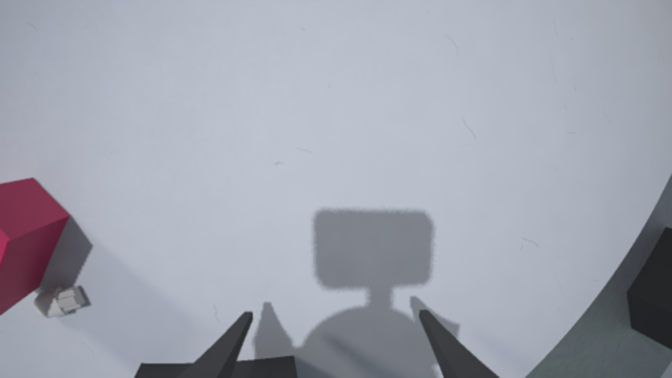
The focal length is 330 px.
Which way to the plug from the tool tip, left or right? Left.
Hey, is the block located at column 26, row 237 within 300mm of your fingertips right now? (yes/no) Yes.
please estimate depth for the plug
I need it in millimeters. 142mm.
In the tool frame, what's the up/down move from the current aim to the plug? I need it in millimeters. Down 6mm.
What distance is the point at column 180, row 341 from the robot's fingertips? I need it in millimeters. 102mm.
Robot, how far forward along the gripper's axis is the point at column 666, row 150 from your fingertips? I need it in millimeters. 109mm.
